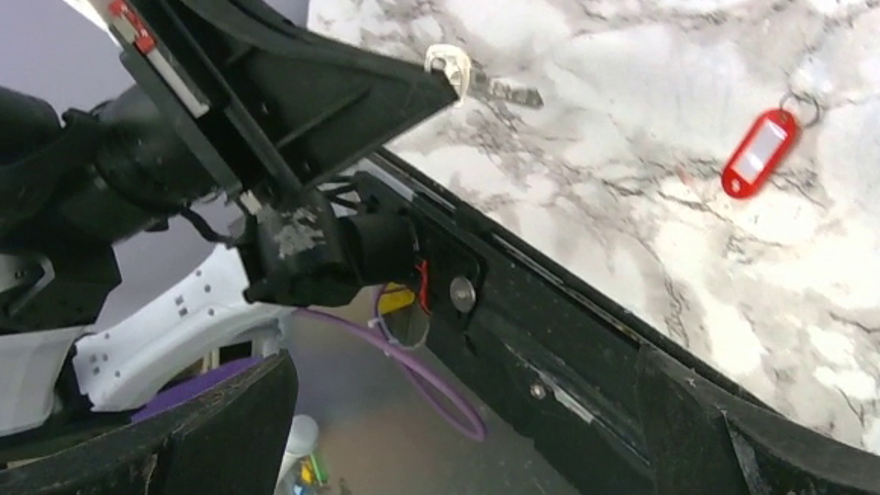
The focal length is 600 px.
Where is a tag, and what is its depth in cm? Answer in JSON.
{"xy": [768, 141], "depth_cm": 29.3}
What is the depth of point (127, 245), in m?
0.673
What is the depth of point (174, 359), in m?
0.474
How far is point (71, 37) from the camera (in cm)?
54.0
